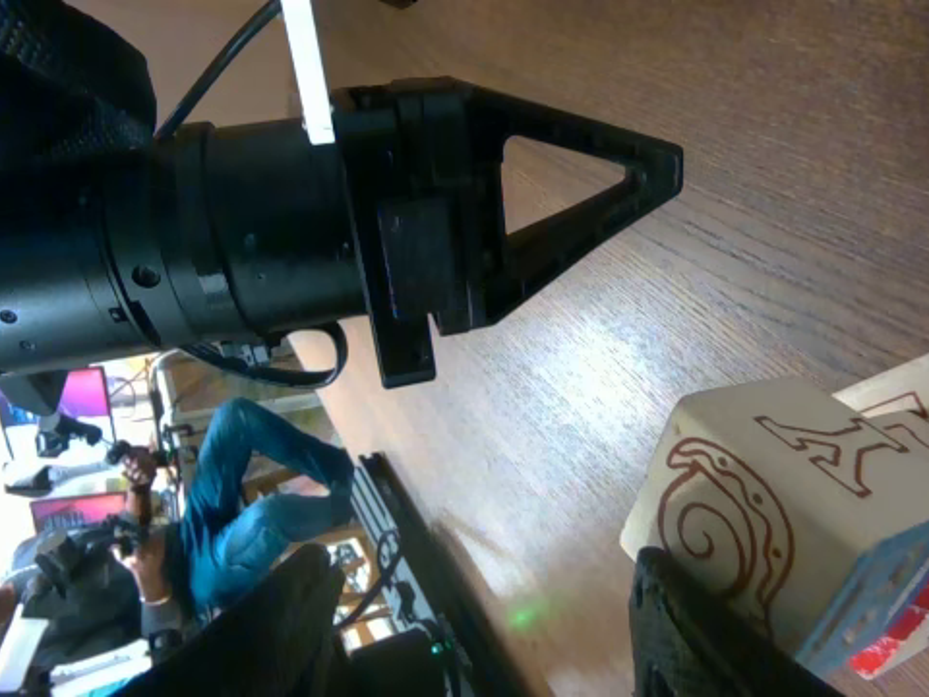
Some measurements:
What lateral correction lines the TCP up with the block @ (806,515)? 1.7 in right
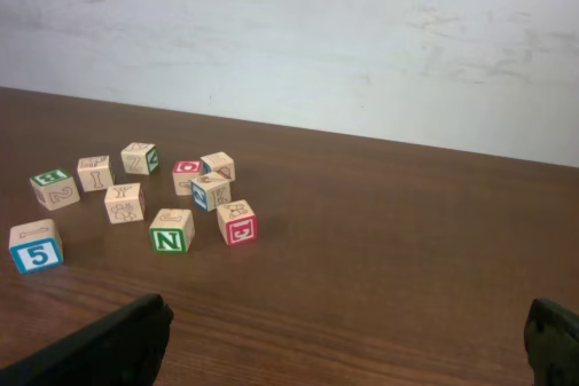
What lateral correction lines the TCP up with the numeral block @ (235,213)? 4.3 in left
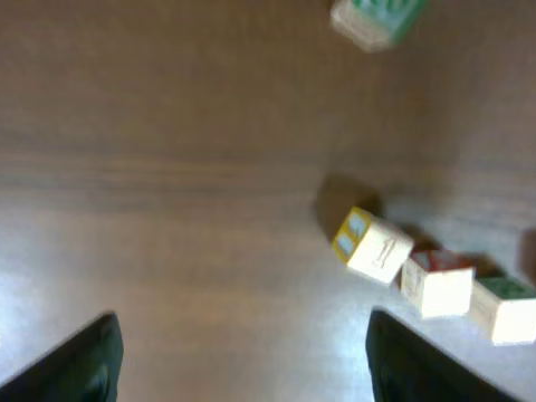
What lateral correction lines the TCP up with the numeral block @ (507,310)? 6.6 in right
